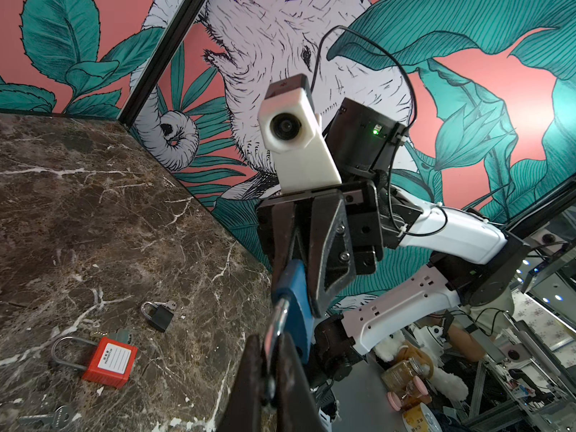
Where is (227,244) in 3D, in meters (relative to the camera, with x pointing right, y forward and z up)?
(-0.170, 0.662, -0.074)

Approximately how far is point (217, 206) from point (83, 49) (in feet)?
1.578

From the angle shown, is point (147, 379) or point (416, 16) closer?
point (147, 379)

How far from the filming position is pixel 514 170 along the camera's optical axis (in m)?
0.675

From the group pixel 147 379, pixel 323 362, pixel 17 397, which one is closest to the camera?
pixel 17 397

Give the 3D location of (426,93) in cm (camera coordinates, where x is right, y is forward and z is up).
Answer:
(34.7, 63.4, 29.1)

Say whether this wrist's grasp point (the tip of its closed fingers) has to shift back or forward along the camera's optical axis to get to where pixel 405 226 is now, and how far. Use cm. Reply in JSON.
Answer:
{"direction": "forward", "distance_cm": 21.3}

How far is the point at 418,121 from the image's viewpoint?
655mm

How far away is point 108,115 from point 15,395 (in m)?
0.682

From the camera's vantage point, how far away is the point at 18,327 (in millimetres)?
246

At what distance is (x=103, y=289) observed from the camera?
33.9 centimetres

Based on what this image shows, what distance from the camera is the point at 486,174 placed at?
2.238 feet

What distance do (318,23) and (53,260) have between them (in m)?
0.722

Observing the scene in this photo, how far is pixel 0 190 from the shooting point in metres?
0.314

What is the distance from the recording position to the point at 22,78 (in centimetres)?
42.2

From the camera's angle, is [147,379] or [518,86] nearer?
[147,379]

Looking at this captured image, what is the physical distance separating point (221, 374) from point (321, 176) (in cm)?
36.5

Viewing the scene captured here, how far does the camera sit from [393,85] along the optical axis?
636 mm

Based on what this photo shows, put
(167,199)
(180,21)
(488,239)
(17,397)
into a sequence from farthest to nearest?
(180,21)
(167,199)
(488,239)
(17,397)

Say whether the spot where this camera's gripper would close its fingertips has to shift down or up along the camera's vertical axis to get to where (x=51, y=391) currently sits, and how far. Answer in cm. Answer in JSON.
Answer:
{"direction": "down", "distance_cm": 12.2}

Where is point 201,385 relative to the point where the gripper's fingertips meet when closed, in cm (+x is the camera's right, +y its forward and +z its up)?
(-12.2, 26.5, -18.8)

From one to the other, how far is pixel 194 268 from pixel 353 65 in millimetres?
609

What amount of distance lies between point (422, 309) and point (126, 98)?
885 millimetres

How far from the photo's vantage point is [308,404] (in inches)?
2.49

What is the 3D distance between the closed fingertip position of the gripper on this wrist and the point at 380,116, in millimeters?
218

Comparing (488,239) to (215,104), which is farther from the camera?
(215,104)

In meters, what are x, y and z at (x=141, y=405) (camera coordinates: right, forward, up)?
(-0.181, 0.290, -0.217)
